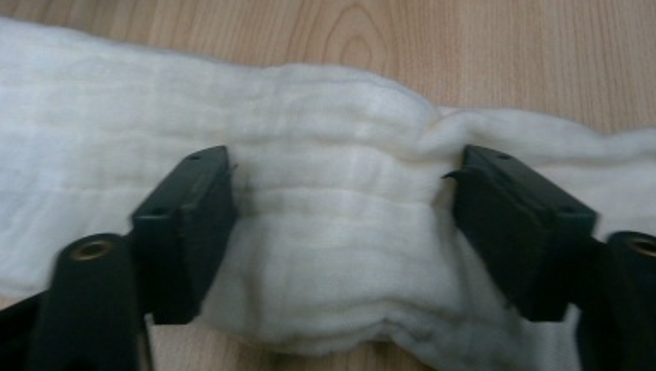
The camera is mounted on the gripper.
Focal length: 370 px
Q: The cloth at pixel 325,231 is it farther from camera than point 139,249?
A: Yes.
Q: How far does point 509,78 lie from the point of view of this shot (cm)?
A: 12.2 cm.
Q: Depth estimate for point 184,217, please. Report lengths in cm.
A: 6.4 cm.
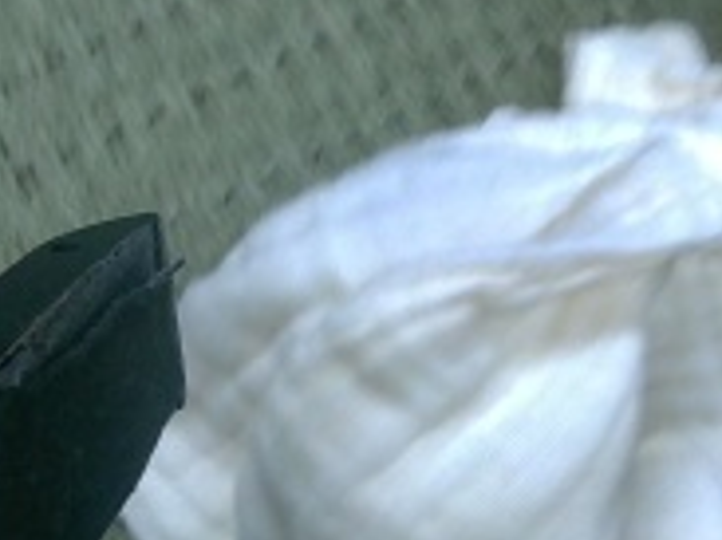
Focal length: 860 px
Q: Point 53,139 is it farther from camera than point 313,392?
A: Yes.
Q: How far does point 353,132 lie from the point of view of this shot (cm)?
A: 19.5 cm.
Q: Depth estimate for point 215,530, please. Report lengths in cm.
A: 16.0 cm.
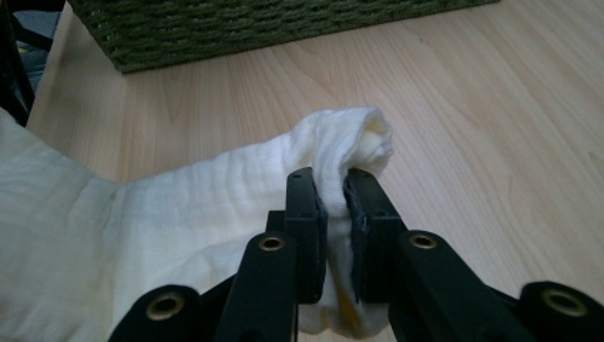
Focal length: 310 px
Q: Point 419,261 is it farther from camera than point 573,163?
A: No.
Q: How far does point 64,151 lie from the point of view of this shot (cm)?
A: 24.1 cm.
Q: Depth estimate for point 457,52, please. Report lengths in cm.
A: 27.4 cm.
